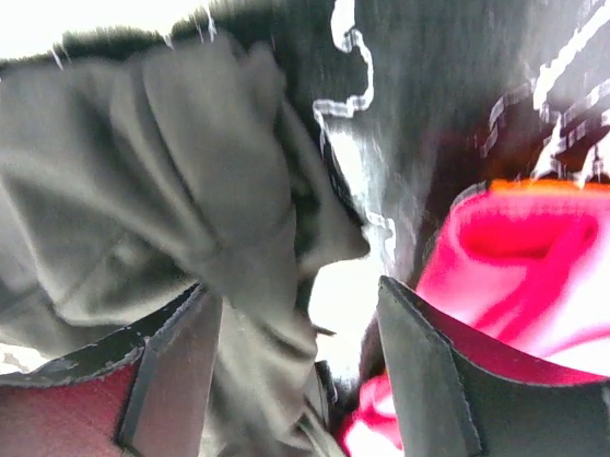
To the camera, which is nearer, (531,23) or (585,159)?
(531,23)

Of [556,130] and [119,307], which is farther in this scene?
[119,307]

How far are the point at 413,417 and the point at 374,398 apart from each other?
0.369ft

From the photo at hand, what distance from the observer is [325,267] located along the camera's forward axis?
0.579 feet

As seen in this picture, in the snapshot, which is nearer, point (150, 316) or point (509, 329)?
point (150, 316)

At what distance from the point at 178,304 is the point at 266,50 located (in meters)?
0.07

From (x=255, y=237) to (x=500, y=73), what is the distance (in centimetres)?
8.9

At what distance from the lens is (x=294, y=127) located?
0.13 metres

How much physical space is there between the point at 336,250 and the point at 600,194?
0.09m

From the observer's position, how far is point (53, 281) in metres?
0.17

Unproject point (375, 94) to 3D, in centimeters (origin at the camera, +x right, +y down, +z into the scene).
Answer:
(2.0, -3.9, 12.4)

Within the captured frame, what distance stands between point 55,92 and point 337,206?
9.5 centimetres

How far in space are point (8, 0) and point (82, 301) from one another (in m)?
0.11

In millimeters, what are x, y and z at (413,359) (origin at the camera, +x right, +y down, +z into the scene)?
(26, 31, 101)

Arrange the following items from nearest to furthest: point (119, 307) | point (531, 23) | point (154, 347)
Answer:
point (154, 347), point (531, 23), point (119, 307)

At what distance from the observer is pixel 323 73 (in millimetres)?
121

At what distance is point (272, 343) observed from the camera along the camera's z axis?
0.18 metres

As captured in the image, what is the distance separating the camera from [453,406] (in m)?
0.07

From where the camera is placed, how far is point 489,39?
11.2cm

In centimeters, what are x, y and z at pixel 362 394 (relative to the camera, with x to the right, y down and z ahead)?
(3.1, 9.1, 23.3)

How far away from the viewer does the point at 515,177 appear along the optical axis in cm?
13.9

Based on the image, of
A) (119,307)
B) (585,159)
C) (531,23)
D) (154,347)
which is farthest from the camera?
(119,307)

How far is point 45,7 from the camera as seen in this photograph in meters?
0.11
